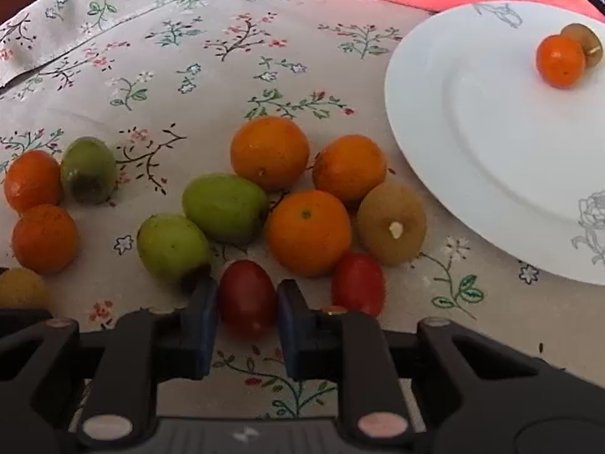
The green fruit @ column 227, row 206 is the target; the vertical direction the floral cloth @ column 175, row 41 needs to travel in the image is down.
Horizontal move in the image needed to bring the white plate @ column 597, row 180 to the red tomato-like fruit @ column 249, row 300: left.
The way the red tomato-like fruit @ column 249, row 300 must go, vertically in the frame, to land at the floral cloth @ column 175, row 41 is up.
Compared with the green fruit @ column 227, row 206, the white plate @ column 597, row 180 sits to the right in the photo.
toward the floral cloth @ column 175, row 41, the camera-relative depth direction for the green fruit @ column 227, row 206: farther
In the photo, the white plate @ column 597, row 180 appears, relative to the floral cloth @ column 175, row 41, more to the right.
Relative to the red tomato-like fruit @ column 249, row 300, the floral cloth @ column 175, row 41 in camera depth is farther.
